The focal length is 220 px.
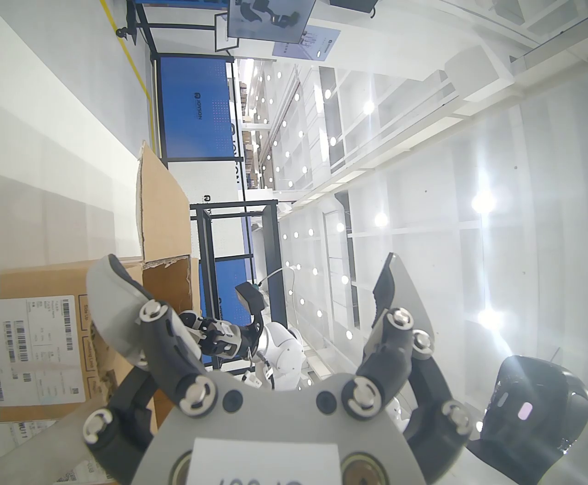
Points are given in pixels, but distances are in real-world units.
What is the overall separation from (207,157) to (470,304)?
3.762m

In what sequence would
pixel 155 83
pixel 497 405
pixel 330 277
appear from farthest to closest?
1. pixel 330 277
2. pixel 155 83
3. pixel 497 405

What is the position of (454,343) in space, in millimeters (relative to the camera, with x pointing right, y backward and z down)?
(2074, -2509, 1156)

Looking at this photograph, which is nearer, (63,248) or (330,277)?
(63,248)

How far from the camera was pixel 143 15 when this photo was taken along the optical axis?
2186mm

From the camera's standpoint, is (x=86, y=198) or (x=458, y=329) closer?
(x=86, y=198)

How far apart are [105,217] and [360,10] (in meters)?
4.035

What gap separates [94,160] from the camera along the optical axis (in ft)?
1.329

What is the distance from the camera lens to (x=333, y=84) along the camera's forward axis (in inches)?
165.99

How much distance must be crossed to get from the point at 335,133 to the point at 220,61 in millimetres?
2505

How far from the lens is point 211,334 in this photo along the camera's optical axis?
0.406 m

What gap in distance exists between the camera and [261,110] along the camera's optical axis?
506.5 centimetres

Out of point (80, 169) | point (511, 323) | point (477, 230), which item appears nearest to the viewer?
point (80, 169)

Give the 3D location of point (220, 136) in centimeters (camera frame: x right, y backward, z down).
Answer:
(-87.6, -313.9, -159.4)

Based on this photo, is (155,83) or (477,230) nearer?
(477,230)

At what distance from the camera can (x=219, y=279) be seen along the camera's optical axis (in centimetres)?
317.7

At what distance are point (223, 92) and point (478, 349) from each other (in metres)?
4.591

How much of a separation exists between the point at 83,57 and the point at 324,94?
4.204 meters

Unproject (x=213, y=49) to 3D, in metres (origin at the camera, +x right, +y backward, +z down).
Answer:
(-0.957, -2.965, -2.804)

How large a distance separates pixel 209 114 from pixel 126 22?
1300 mm

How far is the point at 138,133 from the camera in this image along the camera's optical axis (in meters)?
2.353

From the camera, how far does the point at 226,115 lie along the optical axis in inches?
124.11

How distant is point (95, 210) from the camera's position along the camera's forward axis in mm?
401
